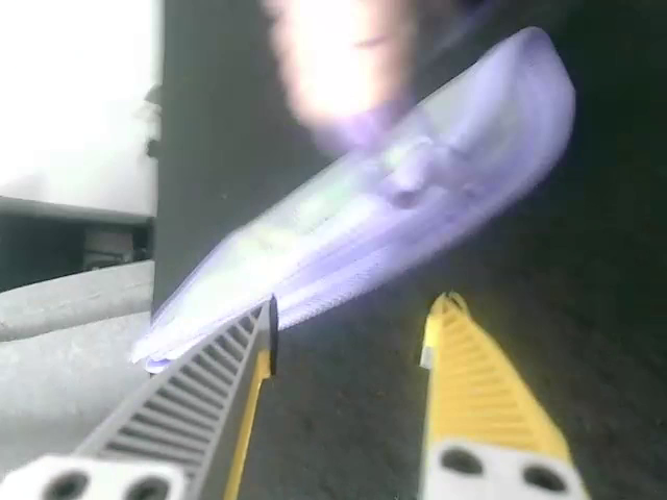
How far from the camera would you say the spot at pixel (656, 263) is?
6.8 inches.
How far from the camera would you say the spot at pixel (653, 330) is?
6.8 inches.
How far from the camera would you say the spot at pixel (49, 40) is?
36.6 inches.
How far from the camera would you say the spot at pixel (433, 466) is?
3.1 inches.
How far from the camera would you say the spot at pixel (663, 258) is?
6.8 inches.
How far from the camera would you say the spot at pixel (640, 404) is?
6.8 inches.
